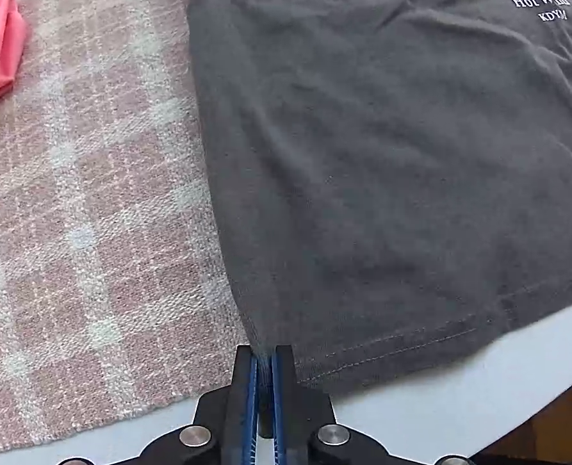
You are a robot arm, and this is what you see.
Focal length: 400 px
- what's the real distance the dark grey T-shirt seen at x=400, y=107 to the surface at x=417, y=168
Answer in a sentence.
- A string stretched from the dark grey T-shirt seen at x=400, y=107 to the surface at x=417, y=168 would measure 1.0 inches.
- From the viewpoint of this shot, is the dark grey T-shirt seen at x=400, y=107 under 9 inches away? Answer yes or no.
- Yes.
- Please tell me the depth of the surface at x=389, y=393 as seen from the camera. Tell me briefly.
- The camera depth at the surface at x=389, y=393 is 5.3 inches.
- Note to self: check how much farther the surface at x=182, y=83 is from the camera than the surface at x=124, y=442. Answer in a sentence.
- The camera's distance to the surface at x=182, y=83 is greater than its distance to the surface at x=124, y=442 by 0.9 inches.
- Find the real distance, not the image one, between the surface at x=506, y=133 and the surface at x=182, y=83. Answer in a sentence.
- Taking depth into account, the surface at x=506, y=133 and the surface at x=182, y=83 are 5.7 inches apart.
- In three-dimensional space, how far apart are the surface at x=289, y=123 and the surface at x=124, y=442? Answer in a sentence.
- The surface at x=124, y=442 lies at a distance from the surface at x=289, y=123 of about 5.4 inches.
